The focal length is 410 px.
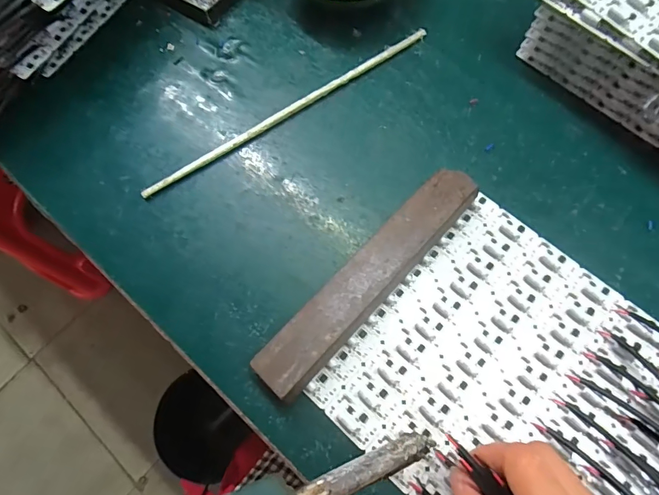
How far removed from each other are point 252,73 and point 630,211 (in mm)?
330

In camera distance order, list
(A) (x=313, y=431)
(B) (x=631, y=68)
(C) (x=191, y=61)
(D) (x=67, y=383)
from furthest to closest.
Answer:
(D) (x=67, y=383), (C) (x=191, y=61), (B) (x=631, y=68), (A) (x=313, y=431)

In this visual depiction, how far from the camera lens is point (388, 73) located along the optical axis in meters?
0.364

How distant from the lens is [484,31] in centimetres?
38.6

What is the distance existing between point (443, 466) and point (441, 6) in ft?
1.279

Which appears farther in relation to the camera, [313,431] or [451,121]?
[451,121]

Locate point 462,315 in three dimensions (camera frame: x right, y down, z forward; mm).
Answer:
(92, 47, 289)

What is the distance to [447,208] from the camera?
0.295 m

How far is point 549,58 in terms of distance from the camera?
0.352 meters

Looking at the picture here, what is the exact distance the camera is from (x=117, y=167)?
1.107 feet

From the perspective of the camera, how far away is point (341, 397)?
0.897 feet

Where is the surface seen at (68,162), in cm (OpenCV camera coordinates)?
(-21.5, -7.0, 34.1)

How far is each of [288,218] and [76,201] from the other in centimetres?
16.9

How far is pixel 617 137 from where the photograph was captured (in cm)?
33.9

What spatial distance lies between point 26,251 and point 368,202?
0.832 m

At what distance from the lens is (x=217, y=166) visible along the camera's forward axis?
1.104ft

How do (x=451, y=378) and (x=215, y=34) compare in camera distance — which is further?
(x=215, y=34)

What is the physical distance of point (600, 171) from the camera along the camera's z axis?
1.078 feet

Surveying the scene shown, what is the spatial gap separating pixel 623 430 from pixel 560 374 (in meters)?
0.047

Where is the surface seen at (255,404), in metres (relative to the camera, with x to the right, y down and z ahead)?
(-0.049, 0.104, 0.274)

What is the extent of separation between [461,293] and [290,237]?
13.2cm

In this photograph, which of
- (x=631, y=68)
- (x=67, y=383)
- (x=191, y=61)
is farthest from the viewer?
(x=67, y=383)
